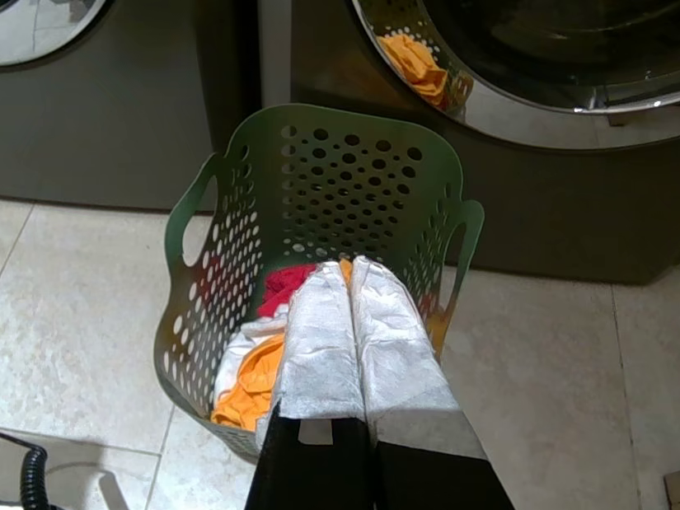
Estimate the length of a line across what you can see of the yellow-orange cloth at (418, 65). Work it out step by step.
Real size ~ 8.9 cm
Opposite edges: (391, 35), (444, 94)
Apparent size = sqrt((444 - 391)**2 + (94 - 35)**2) = 79 px
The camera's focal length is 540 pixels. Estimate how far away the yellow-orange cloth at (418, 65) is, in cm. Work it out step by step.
Distance from the camera = focal length * real size / apparent size = 540 * 8.9 / 79 = 60.8 cm
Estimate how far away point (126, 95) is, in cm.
69.8
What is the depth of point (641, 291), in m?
0.896
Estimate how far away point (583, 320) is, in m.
0.867
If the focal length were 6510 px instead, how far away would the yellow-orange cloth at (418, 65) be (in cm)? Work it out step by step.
Distance from the camera = focal length * real size / apparent size = 6510 * 8.9 / 79 = 733.4 cm
